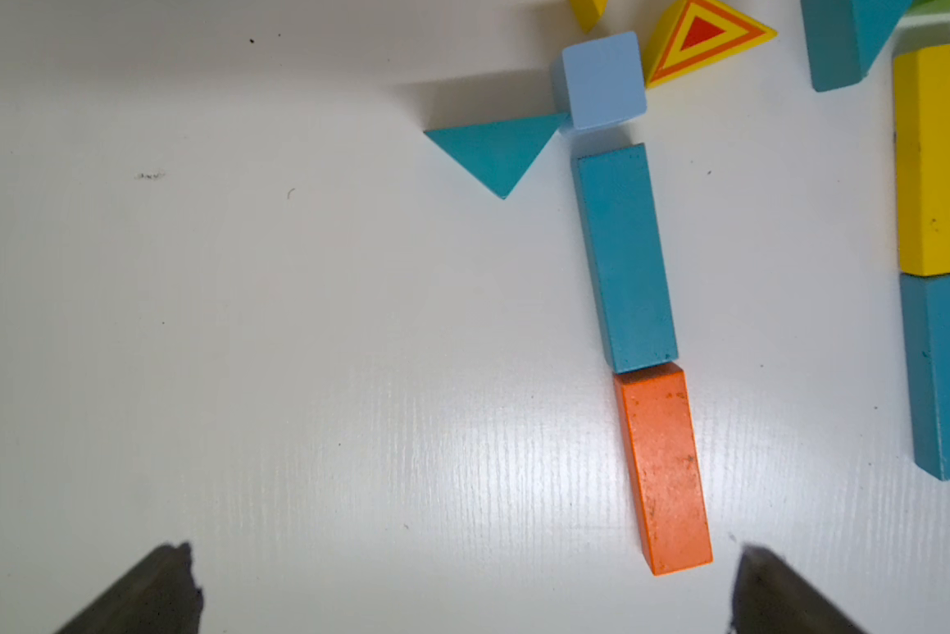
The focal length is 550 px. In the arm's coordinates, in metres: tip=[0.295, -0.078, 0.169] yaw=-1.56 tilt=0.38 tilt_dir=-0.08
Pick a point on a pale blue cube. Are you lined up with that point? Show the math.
Pale blue cube: pixel (603, 79)
Going straight down, the gripper lands at: (453, 347)
Offset right in the image: about 0.058 m
Offset up in the image: about 0.106 m
Image right, in the arm's axes = (cos(yaw), sin(yaw)) = (cos(-1.56), sin(-1.56)) = (0.011, -1.000)
Image up, in the arm's axes = (-sin(yaw), cos(yaw)) = (1.000, 0.011)
Move = offset right * image right + offset up * image up = 0.058 * (0.011, -1.000) + 0.106 * (1.000, 0.011) = (0.107, -0.057) m
Target = tip + move = (0.295, -0.078) + (0.107, -0.057) = (0.402, -0.135) m
Length of the move = sqrt(0.107^2 + (-0.057)^2) = 0.121 m
Lined up (within 0.02 m)? 0.121 >= 0.02, so no
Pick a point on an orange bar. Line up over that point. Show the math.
Orange bar: pixel (665, 468)
Going straight down, the gripper lands at: (453, 347)
Offset right in the image: about 0.095 m
Offset up in the image: about -0.050 m
Image right, in the arm's axes = (cos(yaw), sin(yaw)) = (cos(-1.56), sin(-1.56)) = (0.011, -1.000)
Image up, in the arm's axes = (-sin(yaw), cos(yaw)) = (1.000, 0.011)
Move = offset right * image right + offset up * image up = 0.095 * (0.011, -1.000) + (-0.050) * (1.000, 0.011) = (-0.049, -0.096) m
Target = tip + move = (0.295, -0.078) + (-0.049, -0.096) = (0.246, -0.174) m
Length of the move = sqrt((-0.049)^2 + (-0.096)^2) = 0.108 m
Lined up to begin with (within 0.02 m)? 0.108 >= 0.02, so no
